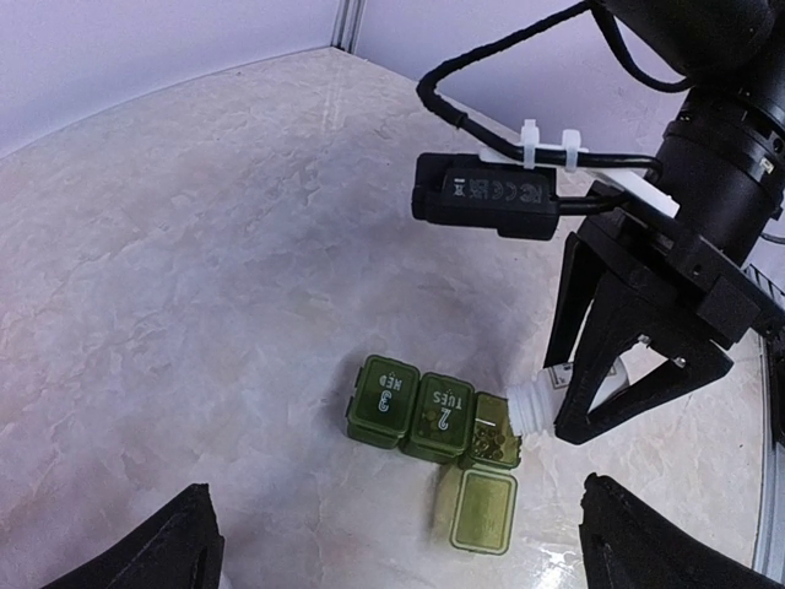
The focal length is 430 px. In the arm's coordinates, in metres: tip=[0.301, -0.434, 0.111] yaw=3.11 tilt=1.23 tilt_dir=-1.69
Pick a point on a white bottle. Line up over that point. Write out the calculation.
White bottle: at (535, 401)
Going straight down, the gripper lands at: (347, 565)
Gap right in the picture: about 0.075 m
Gap up in the picture: about 0.063 m
Picture right, in the arm's axes = (cos(yaw), sin(yaw)) = (cos(3.11), sin(3.11)) = (-1.000, 0.032)
Picture up, in the arm's axes = (-sin(yaw), cos(yaw)) = (-0.032, -1.000)
Move = gap right * picture right + gap up * picture up = 0.075 * (-1.000, 0.032) + 0.063 * (-0.032, -1.000) = (-0.077, -0.061) m
Goal = tip + move = (0.301, -0.434) + (-0.077, -0.061) = (0.224, -0.495) m
Length of the move = sqrt((-0.077)^2 + (-0.061)^2) = 0.098 m
Lined up to begin with (within 0.02 m)? 0.098 >= 0.02, so no
